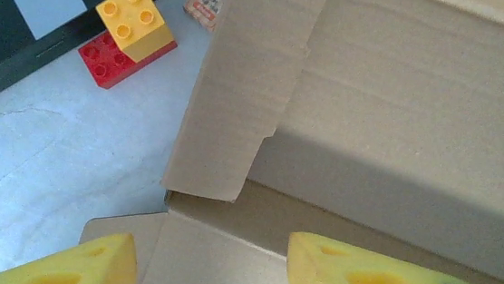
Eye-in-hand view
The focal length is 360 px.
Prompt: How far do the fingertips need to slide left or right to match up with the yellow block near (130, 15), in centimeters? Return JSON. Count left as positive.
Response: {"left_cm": 5}

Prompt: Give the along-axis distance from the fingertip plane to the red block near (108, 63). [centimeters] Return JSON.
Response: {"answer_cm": 18}

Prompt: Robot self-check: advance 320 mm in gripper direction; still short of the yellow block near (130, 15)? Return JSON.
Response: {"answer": false}

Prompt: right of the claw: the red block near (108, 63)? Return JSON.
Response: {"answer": false}

